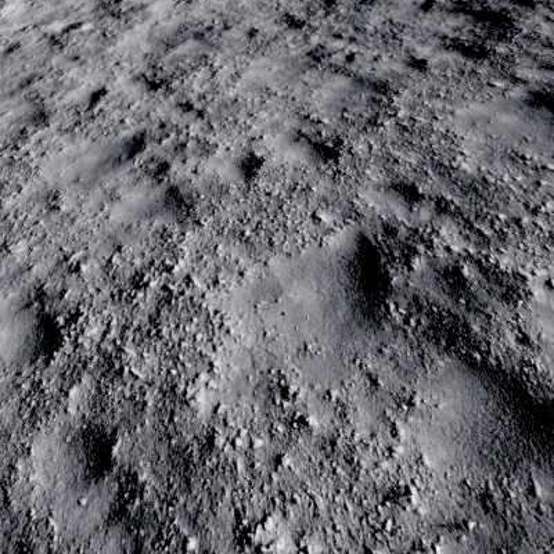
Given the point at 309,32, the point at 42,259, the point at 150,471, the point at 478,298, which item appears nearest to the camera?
the point at 150,471

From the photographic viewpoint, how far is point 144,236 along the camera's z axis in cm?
493

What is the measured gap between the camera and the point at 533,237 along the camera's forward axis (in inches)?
180

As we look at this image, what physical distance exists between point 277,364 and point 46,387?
1.97m

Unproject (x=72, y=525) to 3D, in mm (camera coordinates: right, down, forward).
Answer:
(-1366, 1641, 2918)

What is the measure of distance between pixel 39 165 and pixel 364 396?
18.3ft

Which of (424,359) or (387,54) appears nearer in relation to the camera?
(424,359)

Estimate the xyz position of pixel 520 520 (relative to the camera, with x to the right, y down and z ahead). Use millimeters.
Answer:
(1395, 1407, 2918)

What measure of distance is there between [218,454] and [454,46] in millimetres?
8406

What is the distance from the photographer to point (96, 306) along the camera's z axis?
165 inches

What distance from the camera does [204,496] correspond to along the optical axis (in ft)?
9.89

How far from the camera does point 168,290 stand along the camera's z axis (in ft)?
14.2

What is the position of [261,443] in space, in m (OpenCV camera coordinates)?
(-0.13, 1.17, 3.25)

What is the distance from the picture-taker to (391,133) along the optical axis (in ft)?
20.3

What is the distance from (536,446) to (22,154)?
715cm

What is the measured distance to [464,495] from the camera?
3020mm

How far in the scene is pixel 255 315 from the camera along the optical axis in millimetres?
4066

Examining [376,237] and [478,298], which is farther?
[376,237]

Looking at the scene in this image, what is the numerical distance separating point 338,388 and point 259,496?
3.21 ft

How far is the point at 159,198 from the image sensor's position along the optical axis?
544cm

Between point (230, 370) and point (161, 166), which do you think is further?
point (161, 166)

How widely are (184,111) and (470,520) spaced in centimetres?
657

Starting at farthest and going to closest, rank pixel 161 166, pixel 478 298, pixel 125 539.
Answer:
pixel 161 166, pixel 478 298, pixel 125 539
